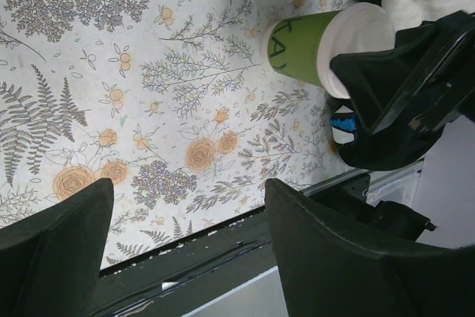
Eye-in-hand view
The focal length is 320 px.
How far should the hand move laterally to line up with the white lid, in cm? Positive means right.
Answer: +15.3
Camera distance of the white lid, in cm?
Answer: 29.3
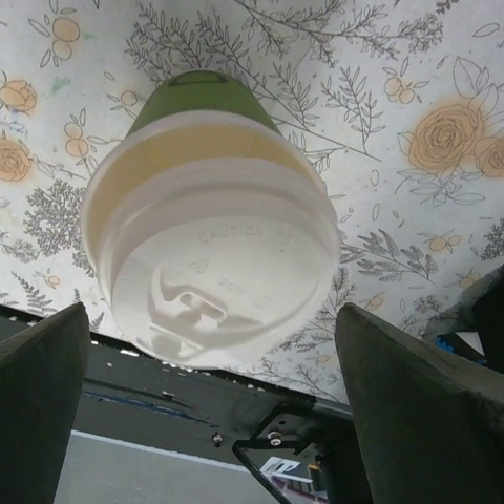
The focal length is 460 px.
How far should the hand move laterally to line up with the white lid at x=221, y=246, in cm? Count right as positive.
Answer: +0.3
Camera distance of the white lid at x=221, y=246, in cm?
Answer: 13.8
